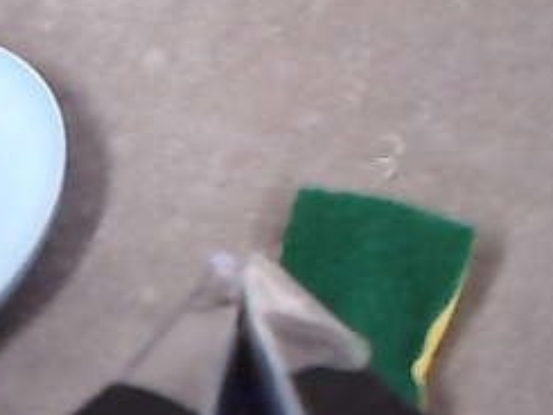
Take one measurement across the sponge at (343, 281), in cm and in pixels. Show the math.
Physical size ≈ 6.3 cm
Opposite edges: (280, 260), (451, 317)
Size in the image = √((451 - 280)² + (317 - 260)²) = 180 px
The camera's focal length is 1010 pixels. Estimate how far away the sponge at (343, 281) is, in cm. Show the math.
Distance = focal length × physical size / size in the image = 1010 × 6.3 / 180 = 35.4 cm
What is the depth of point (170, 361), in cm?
10.0
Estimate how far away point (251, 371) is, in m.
0.113
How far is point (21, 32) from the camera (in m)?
0.520
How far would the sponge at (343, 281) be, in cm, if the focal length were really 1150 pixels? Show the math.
Distance = focal length × physical size / size in the image = 1150 × 6.3 / 180 = 40.2 cm
